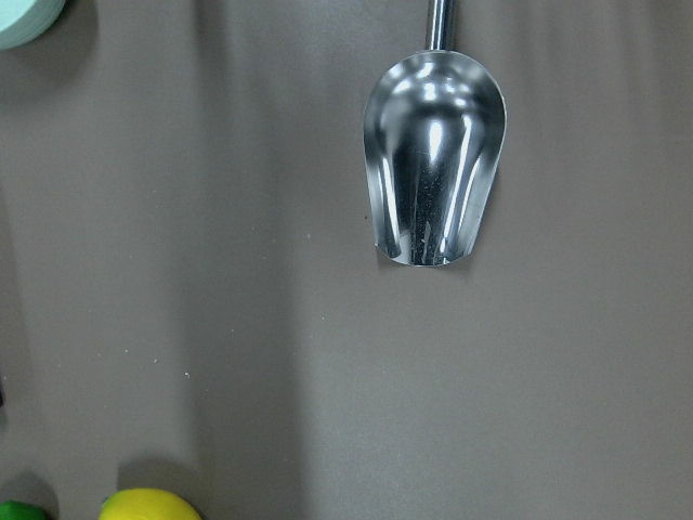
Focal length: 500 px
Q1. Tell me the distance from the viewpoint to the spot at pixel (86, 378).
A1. ~0.389 m

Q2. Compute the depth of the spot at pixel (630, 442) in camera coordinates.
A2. ~0.366 m

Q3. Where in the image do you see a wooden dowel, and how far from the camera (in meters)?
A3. no wooden dowel in view

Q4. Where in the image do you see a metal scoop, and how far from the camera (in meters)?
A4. (435, 184), 0.346 m

